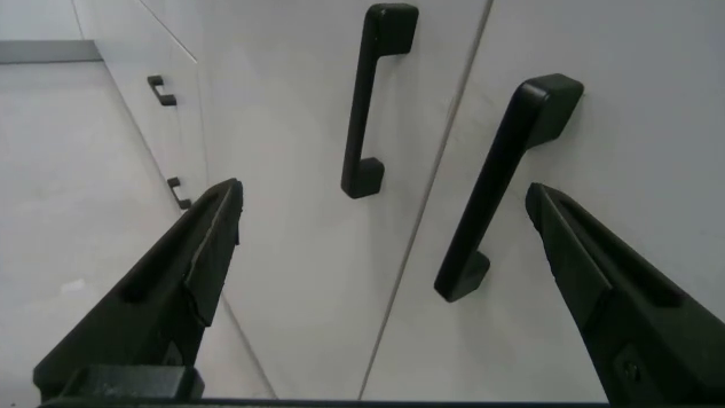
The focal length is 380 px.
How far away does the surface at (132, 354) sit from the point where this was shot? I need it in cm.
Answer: Roughly 6.4 cm
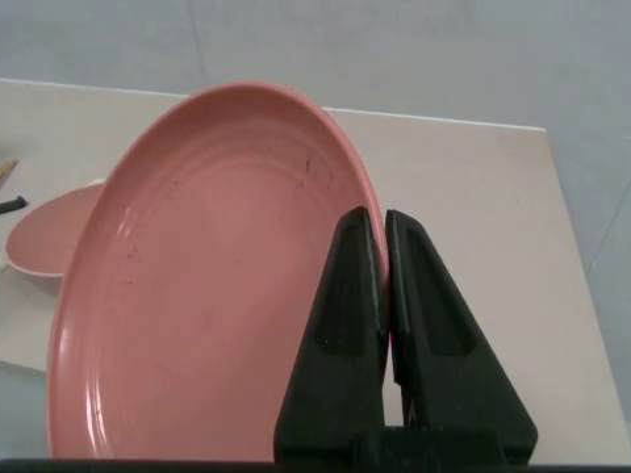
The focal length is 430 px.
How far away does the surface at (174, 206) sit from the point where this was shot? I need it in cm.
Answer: Roughly 19.4 cm
